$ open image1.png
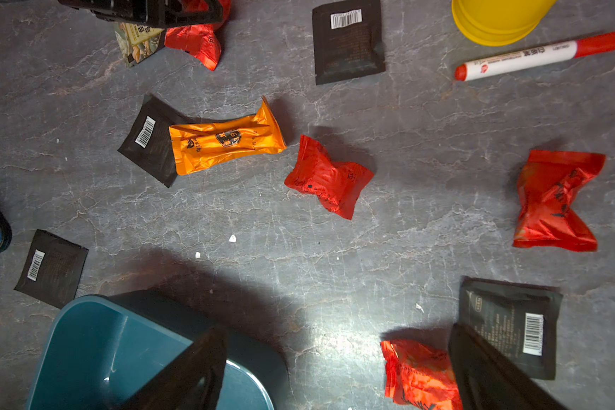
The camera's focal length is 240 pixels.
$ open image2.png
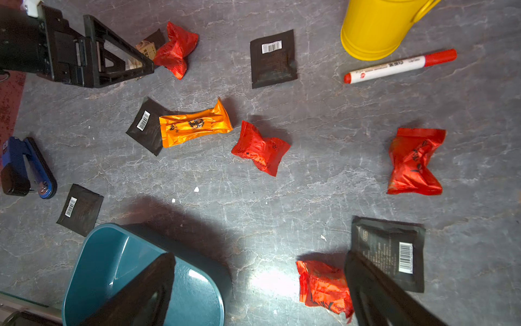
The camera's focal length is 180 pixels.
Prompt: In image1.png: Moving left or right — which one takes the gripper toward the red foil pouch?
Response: right

